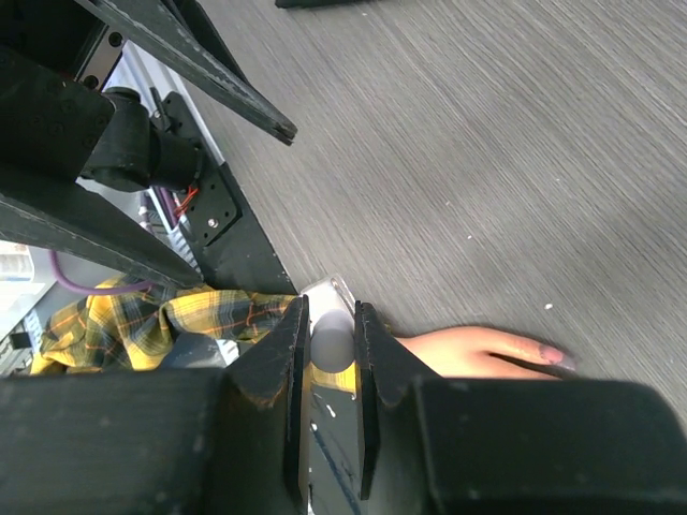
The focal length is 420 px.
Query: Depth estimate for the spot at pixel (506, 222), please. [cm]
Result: 33.1
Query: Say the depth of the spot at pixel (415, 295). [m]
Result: 0.367
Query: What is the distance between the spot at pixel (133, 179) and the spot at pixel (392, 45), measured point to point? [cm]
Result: 27.6
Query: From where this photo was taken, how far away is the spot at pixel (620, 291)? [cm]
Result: 29.3
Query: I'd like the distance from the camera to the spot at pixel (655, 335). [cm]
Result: 28.3
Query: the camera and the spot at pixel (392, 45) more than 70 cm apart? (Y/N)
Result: N
